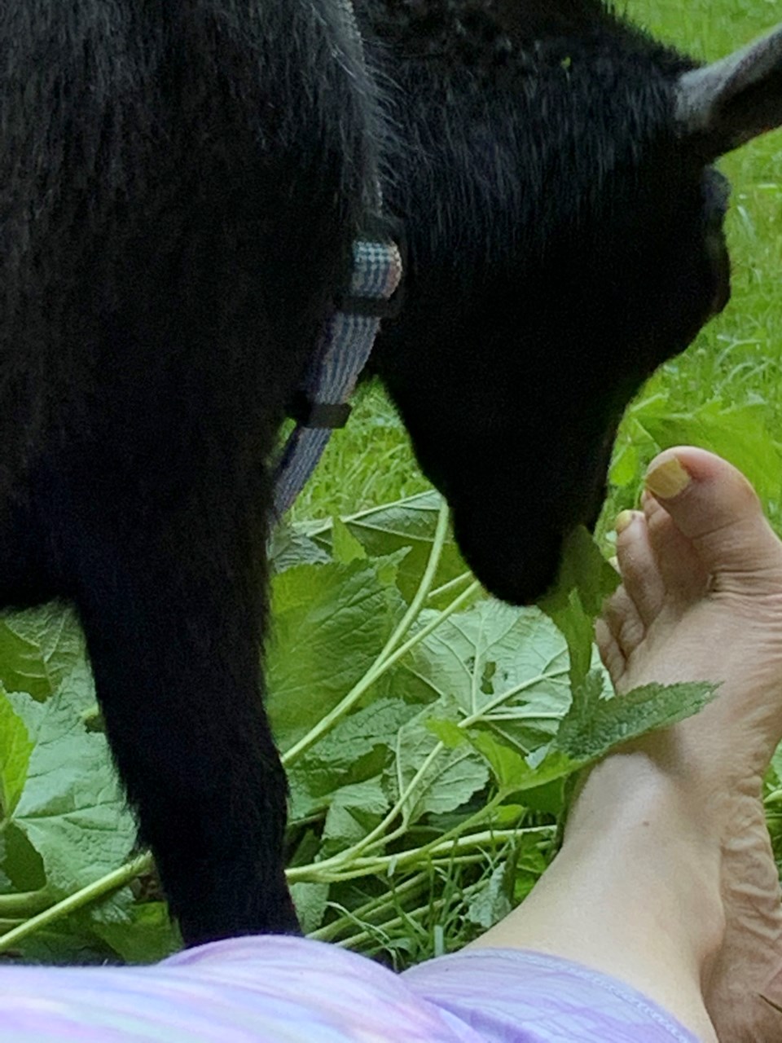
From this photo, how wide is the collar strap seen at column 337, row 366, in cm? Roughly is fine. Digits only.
2

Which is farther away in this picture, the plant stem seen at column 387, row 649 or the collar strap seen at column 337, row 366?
plant stem

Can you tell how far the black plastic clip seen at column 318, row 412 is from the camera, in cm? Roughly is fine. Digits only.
92

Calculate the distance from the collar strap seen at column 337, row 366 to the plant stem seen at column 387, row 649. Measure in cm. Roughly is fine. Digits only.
25

